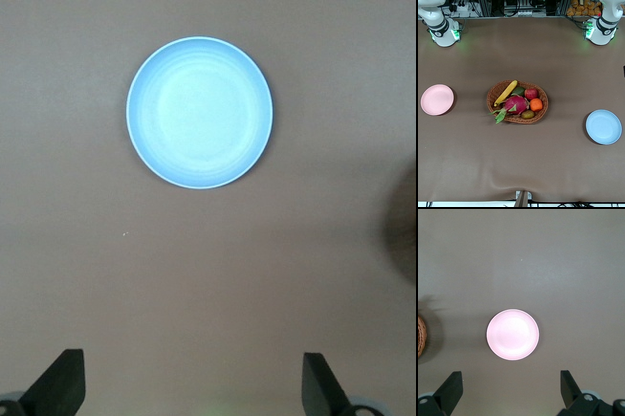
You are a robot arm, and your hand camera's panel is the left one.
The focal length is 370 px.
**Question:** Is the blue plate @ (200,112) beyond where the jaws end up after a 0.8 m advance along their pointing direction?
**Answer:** no

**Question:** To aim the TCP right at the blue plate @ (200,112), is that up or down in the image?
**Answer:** up

